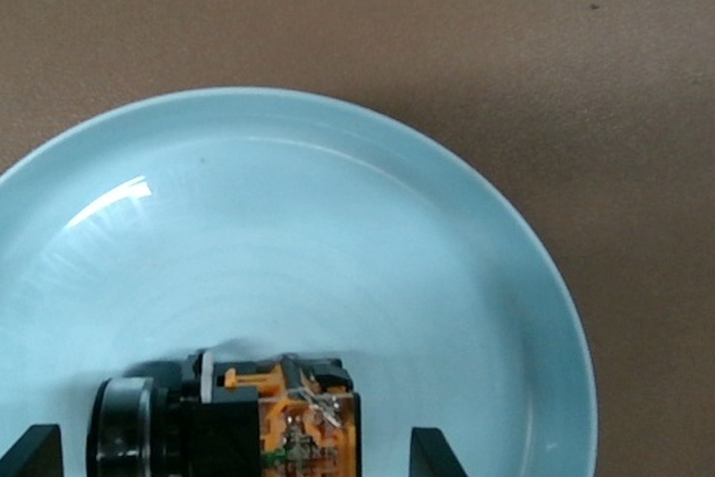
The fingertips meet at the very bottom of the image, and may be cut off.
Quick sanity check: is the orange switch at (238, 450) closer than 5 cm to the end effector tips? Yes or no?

yes

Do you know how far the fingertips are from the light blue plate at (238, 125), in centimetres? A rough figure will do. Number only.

9

